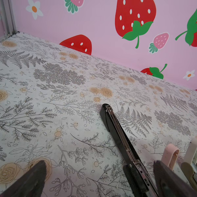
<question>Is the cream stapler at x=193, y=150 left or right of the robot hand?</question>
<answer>right</answer>
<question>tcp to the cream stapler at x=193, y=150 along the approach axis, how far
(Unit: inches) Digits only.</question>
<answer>4</answer>
